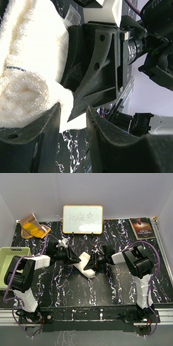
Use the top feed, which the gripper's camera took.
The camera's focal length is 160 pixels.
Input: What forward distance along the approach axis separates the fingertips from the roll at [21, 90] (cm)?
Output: 0.6
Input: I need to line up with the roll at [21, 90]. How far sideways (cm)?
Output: 4.5 left
